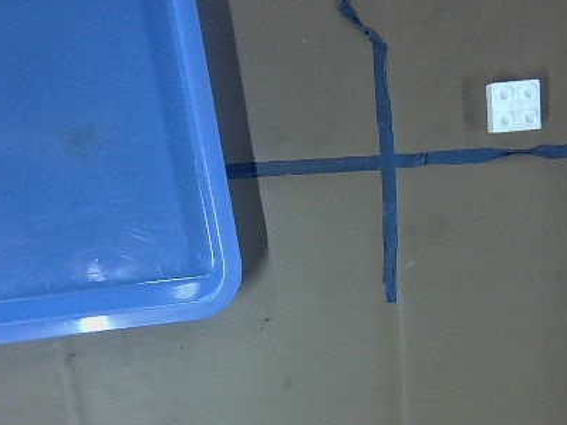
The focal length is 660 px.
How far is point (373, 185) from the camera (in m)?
0.463
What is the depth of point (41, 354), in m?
0.491
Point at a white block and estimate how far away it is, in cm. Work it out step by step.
Pixel: (515, 100)
Opposite edges: (488, 108), (540, 104)
Size in the image = √((540 - 488)² + (108 - 104)²) = 52 px
Physical size ≈ 3.5 cm
Distance = focal length × physical size / size in the image = 660 × 3.5 / 52 = 44.4 cm
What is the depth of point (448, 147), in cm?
45.7
